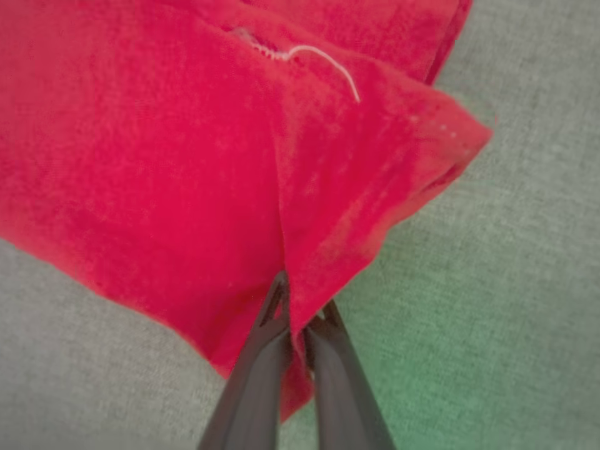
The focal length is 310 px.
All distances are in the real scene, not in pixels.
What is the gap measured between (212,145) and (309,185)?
34 millimetres

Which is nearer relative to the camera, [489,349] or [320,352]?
[320,352]

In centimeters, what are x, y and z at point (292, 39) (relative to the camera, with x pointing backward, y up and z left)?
(-9.2, 5.6, 0.2)

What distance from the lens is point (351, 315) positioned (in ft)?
0.334

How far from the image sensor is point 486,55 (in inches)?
4.01

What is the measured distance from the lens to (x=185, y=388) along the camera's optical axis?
0.351ft

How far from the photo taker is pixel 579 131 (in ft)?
0.325

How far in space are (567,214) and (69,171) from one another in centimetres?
16.6

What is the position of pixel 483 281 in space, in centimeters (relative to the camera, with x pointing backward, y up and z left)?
(-9.9, -1.8, -5.9)

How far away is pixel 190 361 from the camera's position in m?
0.107

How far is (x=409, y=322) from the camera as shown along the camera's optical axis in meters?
0.101

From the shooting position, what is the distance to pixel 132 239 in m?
0.102

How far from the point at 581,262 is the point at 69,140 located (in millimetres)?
174

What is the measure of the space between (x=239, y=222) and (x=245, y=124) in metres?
0.031

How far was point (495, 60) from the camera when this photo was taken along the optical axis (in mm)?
102

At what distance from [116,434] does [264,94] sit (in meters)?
0.132

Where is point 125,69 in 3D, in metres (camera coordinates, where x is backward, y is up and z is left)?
(-0.100, 0.052, 0.058)

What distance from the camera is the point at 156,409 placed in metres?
0.108

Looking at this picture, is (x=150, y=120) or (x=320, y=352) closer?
(x=320, y=352)

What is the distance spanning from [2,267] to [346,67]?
0.468ft
